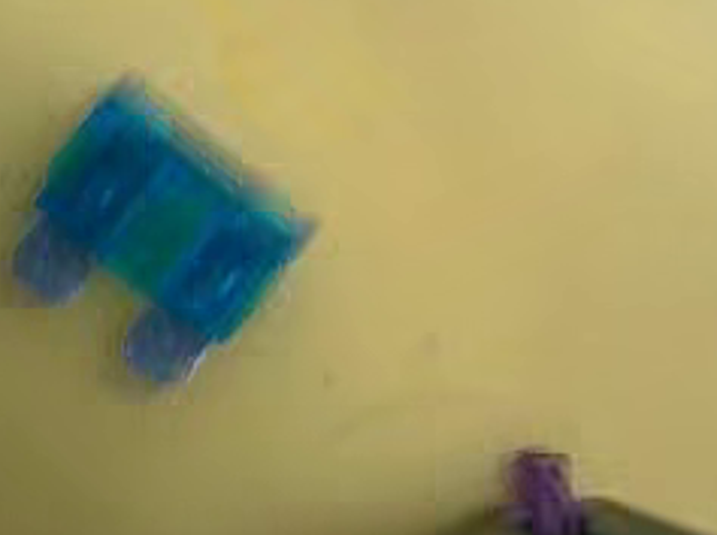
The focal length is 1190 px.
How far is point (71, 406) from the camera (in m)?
0.087
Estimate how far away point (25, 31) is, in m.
0.096
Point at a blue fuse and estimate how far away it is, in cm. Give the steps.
Pixel: (143, 204)
Opposite edges: (53, 164), (248, 317)
Size in the image = sqrt((248 - 53)**2 + (317 - 164)**2) = 248 px
True size ~ 1.8 cm
Depth = focal length * true size / size in the image = 1190 * 1.8 / 248 = 8.6 cm
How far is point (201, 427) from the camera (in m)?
0.092
